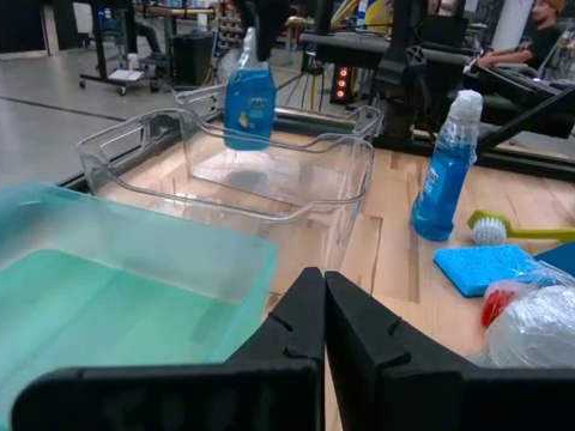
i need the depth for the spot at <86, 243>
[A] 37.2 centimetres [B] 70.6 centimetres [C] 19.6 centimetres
A
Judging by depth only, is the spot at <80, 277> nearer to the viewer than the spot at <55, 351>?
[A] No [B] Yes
A
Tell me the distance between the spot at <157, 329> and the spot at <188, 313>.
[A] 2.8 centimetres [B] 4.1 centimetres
A
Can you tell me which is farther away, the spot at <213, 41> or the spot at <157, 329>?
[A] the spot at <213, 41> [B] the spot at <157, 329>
A
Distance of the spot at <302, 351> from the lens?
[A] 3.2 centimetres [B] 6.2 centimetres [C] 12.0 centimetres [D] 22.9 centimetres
B
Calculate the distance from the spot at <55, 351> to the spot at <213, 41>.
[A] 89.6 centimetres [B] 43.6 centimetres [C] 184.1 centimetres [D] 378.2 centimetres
D
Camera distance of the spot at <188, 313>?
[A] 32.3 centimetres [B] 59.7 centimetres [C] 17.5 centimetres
A
